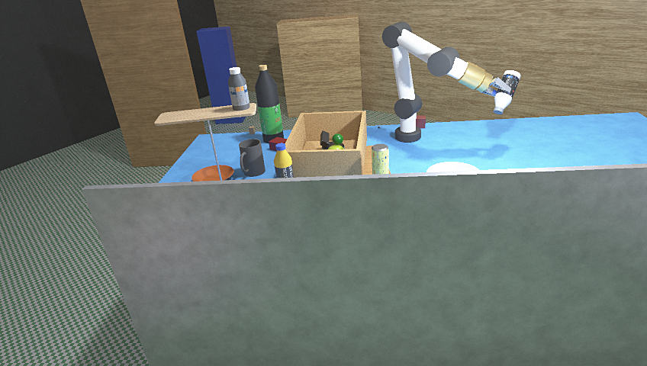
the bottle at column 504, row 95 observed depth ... 4.8 ft.
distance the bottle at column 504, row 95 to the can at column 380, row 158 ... 1.5 ft.
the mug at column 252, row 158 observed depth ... 5.1 ft.
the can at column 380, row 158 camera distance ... 4.5 ft.
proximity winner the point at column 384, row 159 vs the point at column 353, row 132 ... The point at column 384, row 159.
